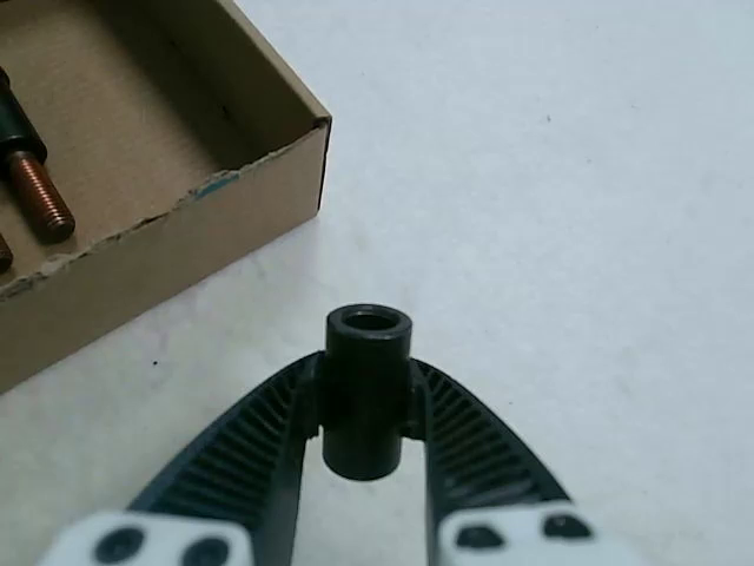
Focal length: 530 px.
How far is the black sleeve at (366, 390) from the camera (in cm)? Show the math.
Real size ≈ 4.3 cm
Edges: (362, 480), (370, 305)
Apparent size = √((370 - 362)² + (480 - 305)²) = 175 px
Distance = focal length × real size / apparent size = 530 × 4.3 / 175 = 13.0 cm
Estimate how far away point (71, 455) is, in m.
0.163
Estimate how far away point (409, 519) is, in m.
0.170
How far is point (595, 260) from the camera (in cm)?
21.8
